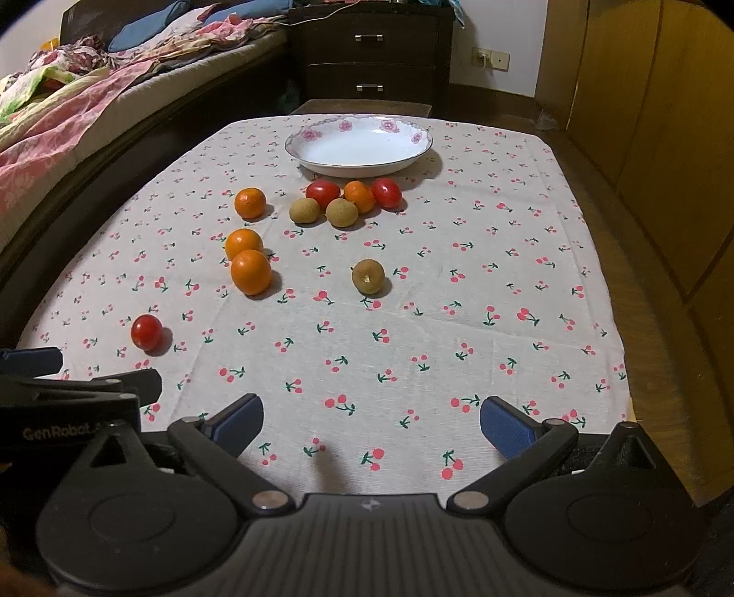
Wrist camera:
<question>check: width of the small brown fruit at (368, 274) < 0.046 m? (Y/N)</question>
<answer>Y</answer>
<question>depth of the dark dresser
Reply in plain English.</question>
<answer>The depth at the dark dresser is 0.921 m.</answer>
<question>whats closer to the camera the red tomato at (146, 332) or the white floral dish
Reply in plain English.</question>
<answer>Of the two, the red tomato at (146, 332) and the white floral dish, the one nearest the camera is the red tomato.</answer>
